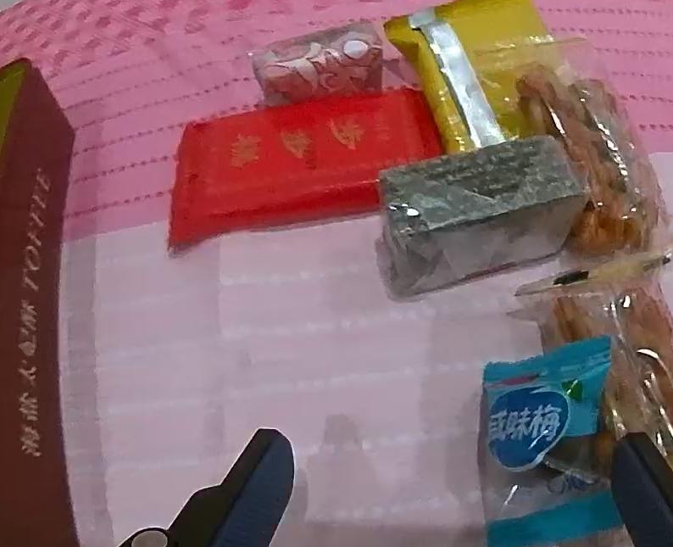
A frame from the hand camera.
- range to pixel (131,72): 0.26 metres
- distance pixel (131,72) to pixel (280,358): 0.19 metres
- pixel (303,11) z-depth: 0.26 metres
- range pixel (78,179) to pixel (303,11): 0.14 metres
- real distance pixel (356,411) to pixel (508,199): 0.08 metres
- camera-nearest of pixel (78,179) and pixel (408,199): Pixel (408,199)
